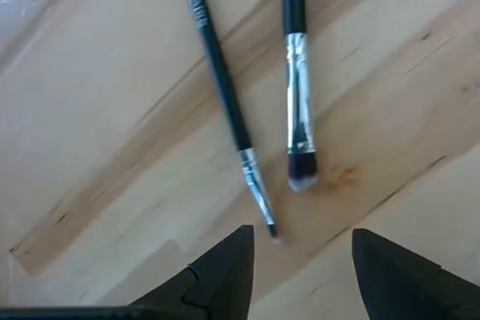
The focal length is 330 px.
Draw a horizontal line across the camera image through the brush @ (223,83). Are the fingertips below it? Yes.
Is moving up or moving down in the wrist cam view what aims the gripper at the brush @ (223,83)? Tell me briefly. Move the hand up.
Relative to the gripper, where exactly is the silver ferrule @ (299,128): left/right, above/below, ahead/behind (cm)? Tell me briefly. I'd say 0.1 centimetres left, 3.4 centimetres up and 1.9 centimetres forward.
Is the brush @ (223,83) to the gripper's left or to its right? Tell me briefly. Left for the brush @ (223,83).
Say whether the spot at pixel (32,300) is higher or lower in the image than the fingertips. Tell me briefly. In the image, the spot at pixel (32,300) appears lower than the fingertips.
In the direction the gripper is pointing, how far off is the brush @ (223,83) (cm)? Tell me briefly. Estimated 2.4 centimetres.
